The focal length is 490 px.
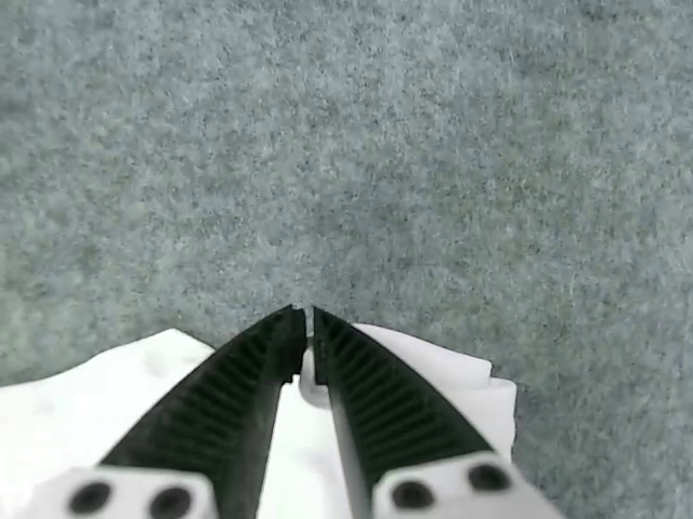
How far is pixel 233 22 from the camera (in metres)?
0.15

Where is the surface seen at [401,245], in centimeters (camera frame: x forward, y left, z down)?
(15.5, -1.9, -0.2)

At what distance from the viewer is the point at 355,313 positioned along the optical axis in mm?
154

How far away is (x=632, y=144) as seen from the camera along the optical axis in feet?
0.53

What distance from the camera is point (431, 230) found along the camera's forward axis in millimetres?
156

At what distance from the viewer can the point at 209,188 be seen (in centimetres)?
14.8

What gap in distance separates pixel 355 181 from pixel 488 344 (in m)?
0.07

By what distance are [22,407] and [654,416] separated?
0.663 feet

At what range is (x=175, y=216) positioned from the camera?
147mm

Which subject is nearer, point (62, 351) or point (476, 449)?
point (476, 449)

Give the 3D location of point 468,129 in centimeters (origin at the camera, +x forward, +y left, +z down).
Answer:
(15.6, -4.1, -3.9)

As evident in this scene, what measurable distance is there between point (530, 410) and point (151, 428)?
0.12 m

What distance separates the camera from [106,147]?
14.4 centimetres

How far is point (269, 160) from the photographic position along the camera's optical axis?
14.9 cm

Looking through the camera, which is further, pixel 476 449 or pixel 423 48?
pixel 423 48

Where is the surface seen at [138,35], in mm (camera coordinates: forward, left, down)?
(144, 59, -63)

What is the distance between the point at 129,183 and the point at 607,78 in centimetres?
15.4

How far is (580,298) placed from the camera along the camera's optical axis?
16.3 centimetres

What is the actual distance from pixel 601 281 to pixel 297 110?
0.372ft

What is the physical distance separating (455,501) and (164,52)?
0.14m

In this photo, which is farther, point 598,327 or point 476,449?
point 598,327
